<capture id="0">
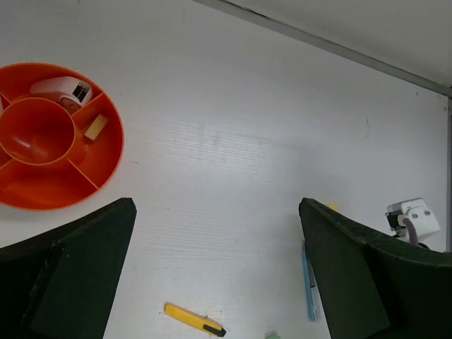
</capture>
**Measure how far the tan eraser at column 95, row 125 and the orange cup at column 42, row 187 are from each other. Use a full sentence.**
The distance of the tan eraser at column 95, row 125 from the orange cup at column 42, row 187 is about 8.9 centimetres.

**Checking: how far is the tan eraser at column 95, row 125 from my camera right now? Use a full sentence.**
The range from the camera to the tan eraser at column 95, row 125 is 32.3 centimetres.

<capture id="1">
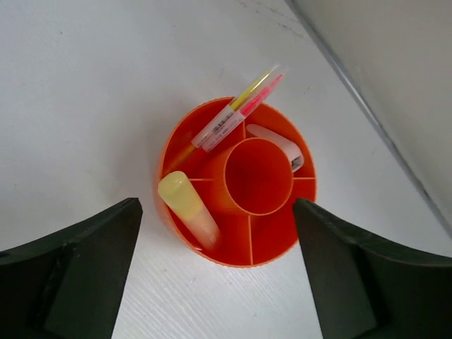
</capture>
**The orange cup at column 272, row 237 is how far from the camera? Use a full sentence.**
The orange cup at column 272, row 237 lies at roughly 27.5 centimetres from the camera.

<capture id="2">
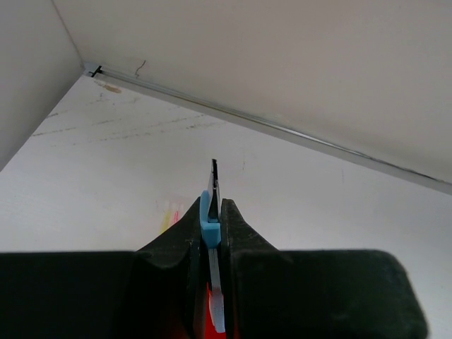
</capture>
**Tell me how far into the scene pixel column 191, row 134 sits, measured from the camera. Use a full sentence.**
In this image, the depth of pixel column 191, row 134 is roughly 40.9 centimetres.

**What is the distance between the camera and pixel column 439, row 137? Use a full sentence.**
The estimated depth of pixel column 439, row 137 from the camera is 37.7 centimetres.

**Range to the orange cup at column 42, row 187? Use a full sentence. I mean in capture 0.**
The range from the camera to the orange cup at column 42, row 187 is 30.2 centimetres.

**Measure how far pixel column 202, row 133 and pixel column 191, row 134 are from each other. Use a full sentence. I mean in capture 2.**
Taking depth into account, pixel column 202, row 133 and pixel column 191, row 134 are 1.7 centimetres apart.

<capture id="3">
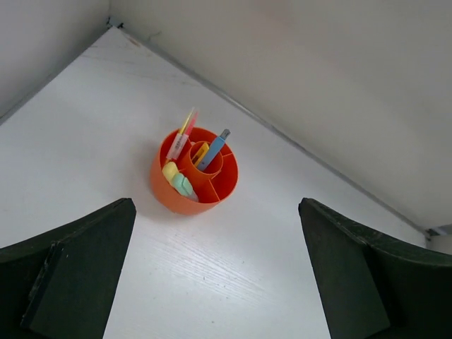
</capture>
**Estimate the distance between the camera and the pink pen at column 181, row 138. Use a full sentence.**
The pink pen at column 181, row 138 appears at a camera distance of 48.0 centimetres.

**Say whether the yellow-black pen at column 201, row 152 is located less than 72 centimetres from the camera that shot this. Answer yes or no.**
yes

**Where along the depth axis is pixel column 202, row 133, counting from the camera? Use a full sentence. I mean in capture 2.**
Pixel column 202, row 133 is at a depth of 41.1 centimetres.

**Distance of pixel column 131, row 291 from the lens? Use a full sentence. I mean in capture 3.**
Along the camera's viewing axis, pixel column 131, row 291 is 43.4 centimetres out.

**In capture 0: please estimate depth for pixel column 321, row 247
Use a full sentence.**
From where the picture was taken, pixel column 321, row 247 is about 11.8 centimetres away.

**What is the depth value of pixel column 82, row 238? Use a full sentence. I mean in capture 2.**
The estimated depth of pixel column 82, row 238 from the camera is 32.2 centimetres.

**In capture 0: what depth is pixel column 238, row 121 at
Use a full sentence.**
From the lens, pixel column 238, row 121 is about 45.5 centimetres away.

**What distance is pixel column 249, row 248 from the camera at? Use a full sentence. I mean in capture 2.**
Judging by eye, pixel column 249, row 248 is 8.0 centimetres from the camera.

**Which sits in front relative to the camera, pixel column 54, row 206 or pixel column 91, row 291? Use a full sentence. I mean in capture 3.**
Of pixel column 54, row 206 and pixel column 91, row 291, the one in front from the camera's view is pixel column 91, row 291.

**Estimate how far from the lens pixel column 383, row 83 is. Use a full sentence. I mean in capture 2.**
Pixel column 383, row 83 lies at roughly 33.5 centimetres from the camera.

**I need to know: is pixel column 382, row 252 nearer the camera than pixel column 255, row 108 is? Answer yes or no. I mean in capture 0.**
yes

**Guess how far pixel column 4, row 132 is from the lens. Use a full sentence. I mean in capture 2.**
The z-distance from the camera to pixel column 4, row 132 is 37.1 centimetres.

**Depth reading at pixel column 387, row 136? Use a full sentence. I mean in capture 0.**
The depth at pixel column 387, row 136 is 58.4 centimetres.

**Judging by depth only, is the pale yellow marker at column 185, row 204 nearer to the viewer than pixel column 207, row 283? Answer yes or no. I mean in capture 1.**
yes

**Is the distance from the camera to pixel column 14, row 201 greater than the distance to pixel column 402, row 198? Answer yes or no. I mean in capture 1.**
no

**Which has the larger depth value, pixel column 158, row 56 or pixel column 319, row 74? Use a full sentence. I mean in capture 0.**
Seen from the camera, of pixel column 158, row 56 and pixel column 319, row 74 the further one is pixel column 319, row 74.

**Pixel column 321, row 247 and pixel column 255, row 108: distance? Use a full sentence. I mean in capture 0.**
A string stretched from pixel column 321, row 247 to pixel column 255, row 108 would measure 37.8 centimetres.

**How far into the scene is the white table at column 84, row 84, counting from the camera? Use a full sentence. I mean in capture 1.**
From where the picture was taken, the white table at column 84, row 84 is about 28.8 centimetres away.

